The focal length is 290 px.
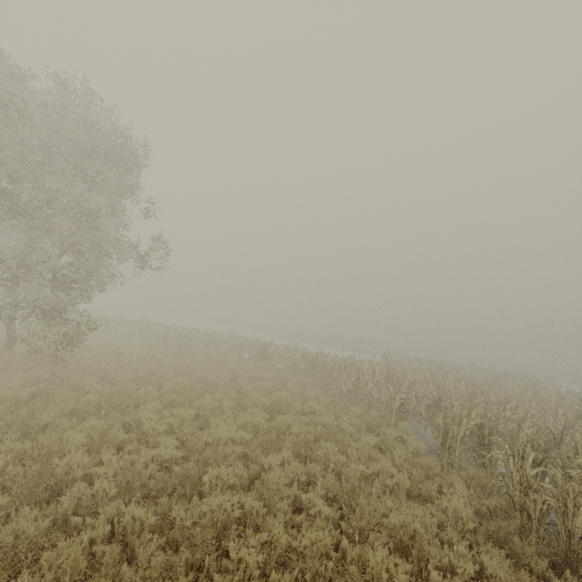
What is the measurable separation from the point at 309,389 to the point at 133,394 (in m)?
7.83

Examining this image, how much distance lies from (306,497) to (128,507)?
3273mm

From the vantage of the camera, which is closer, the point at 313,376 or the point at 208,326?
the point at 313,376

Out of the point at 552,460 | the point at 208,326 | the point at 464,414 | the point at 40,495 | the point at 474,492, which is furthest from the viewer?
the point at 208,326

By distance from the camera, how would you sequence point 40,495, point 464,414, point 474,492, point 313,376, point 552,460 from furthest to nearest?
point 313,376 > point 464,414 > point 474,492 > point 552,460 > point 40,495

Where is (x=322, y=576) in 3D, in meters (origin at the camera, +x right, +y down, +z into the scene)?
(0.45, 4.13, 4.21)

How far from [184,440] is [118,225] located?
13.1 metres

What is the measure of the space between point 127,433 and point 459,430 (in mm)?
9921

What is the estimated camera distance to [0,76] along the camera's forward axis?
10992 millimetres

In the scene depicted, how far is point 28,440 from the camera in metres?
6.28

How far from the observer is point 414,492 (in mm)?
6867

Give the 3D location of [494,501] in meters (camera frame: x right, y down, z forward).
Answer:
(4.20, 4.35, 6.02)

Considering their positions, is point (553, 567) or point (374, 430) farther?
point (374, 430)

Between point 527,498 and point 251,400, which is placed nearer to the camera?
point 527,498

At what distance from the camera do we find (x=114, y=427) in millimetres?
7121

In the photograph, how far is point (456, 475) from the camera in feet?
24.3

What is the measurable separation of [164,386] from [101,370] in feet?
9.77

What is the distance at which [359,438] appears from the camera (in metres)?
9.49

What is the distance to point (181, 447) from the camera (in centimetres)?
672

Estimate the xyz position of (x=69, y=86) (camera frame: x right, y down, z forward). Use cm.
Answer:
(-907, -836, 1191)

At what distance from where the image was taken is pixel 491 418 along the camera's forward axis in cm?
977
